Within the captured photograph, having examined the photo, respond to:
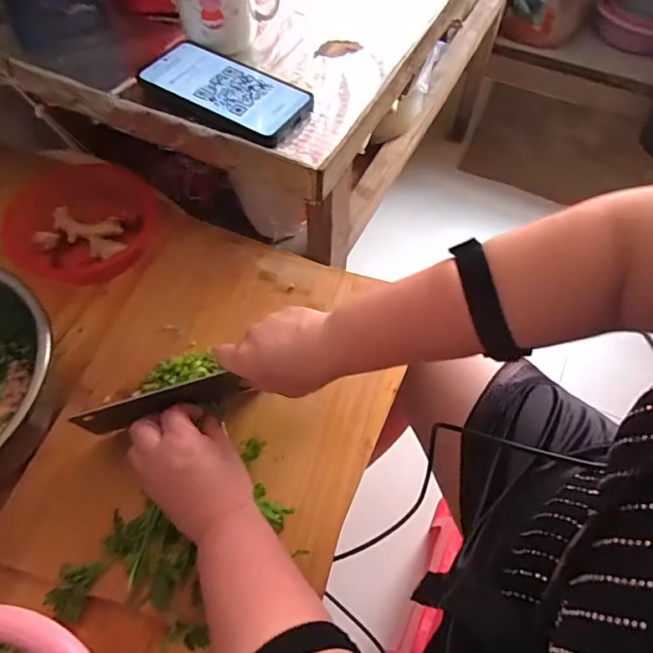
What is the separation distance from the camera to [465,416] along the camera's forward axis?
0.54 metres

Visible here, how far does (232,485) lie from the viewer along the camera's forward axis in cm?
38.6

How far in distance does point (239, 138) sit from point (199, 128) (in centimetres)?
4.4

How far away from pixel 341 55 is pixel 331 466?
0.42 meters

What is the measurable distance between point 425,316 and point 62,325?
0.42 meters

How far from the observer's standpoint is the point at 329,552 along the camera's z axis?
415 mm

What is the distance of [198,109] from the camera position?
452mm

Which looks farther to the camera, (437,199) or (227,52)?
(437,199)

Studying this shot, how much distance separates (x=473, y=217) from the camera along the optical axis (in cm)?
146.8

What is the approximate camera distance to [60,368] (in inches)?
21.25

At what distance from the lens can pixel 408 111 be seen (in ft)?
2.88

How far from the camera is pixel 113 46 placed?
525mm

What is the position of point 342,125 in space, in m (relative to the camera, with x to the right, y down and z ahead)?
(0.015, -0.189, 0.459)

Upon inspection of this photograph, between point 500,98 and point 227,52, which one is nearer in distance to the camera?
point 227,52

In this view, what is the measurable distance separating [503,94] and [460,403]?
1.64 metres

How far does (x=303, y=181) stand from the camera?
17.46 inches

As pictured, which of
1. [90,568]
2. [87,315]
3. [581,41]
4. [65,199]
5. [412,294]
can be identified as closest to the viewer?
[412,294]

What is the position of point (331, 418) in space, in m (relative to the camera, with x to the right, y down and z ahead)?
(0.006, 0.094, 0.503)

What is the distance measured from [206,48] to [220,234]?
0.661 feet

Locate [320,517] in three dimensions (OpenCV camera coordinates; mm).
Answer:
(-6, 170, 435)

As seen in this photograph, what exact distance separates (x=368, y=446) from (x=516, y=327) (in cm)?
21.3

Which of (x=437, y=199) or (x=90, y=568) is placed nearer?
(x=90, y=568)

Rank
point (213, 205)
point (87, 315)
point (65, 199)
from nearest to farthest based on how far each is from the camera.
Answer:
point (87, 315) → point (65, 199) → point (213, 205)
